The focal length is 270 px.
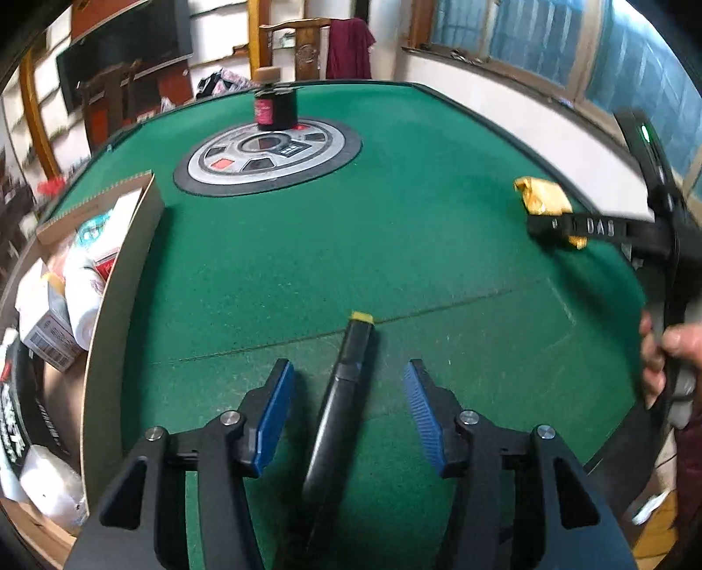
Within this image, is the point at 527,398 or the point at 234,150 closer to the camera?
the point at 527,398

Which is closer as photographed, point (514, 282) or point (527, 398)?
point (527, 398)

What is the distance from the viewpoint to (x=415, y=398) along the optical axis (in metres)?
0.10

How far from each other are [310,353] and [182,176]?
0.838 feet

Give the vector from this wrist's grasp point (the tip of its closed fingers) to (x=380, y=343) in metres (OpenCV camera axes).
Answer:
(0.016, -0.010, 0.009)

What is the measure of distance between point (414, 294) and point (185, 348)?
0.14 metres

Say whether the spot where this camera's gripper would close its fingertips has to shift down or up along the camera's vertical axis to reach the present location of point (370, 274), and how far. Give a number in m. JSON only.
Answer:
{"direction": "up", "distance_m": 0.048}

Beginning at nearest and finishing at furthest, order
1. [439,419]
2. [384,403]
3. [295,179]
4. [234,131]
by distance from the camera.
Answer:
[439,419], [384,403], [295,179], [234,131]

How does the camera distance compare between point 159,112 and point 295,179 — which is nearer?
point 295,179

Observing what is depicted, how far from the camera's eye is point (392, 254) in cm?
17.8

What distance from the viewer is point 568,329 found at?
14.8 centimetres

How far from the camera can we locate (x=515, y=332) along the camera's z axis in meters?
0.15

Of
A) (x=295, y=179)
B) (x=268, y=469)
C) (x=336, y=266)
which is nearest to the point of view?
(x=268, y=469)

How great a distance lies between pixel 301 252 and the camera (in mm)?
175

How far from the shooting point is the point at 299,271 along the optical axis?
166 mm

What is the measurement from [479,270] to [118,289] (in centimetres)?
23.9

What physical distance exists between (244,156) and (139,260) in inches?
6.71

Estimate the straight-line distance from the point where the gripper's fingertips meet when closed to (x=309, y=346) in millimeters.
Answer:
23

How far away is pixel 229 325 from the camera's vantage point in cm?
14.1

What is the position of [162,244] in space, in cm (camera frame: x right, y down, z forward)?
(-15.1, -4.1, 17.7)

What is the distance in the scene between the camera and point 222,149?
273 millimetres

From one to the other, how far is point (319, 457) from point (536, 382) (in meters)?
0.13

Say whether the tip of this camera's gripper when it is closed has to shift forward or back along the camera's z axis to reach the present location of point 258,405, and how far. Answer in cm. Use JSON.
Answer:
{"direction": "back", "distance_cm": 4.7}

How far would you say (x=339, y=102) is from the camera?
405 mm

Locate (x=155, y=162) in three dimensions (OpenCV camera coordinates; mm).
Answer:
(-275, -188, 272)

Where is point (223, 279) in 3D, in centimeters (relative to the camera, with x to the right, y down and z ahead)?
(-8.1, -1.1, 15.9)

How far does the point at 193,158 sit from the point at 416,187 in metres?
0.27
